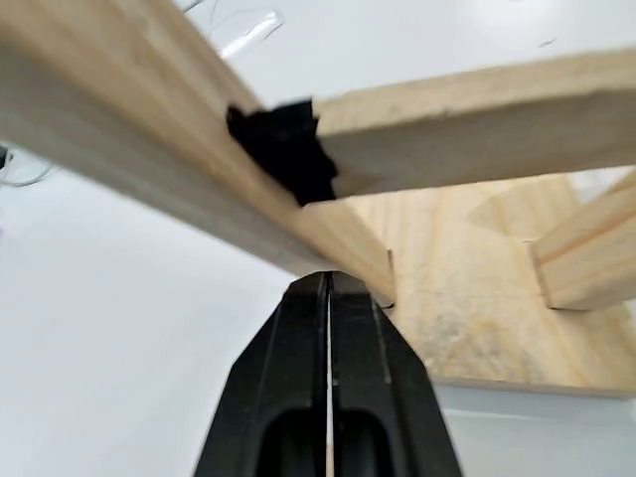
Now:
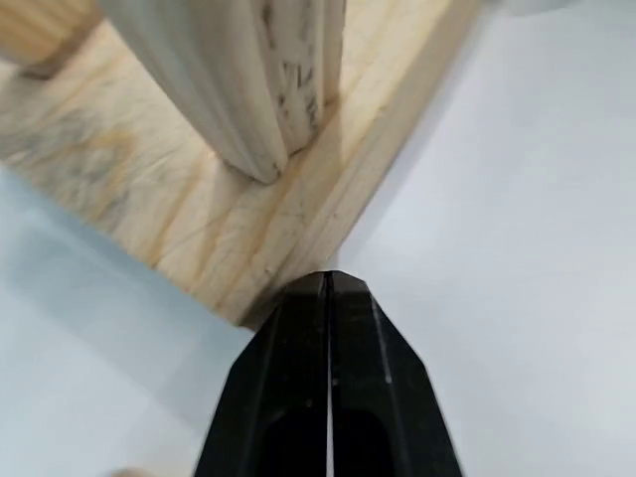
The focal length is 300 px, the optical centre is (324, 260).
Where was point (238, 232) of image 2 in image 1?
moved
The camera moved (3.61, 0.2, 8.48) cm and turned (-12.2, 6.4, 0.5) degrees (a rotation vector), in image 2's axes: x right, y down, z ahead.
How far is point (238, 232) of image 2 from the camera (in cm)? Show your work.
Match in image 1: it moved, so can't triangulate
Depth ≈ 8.3 cm
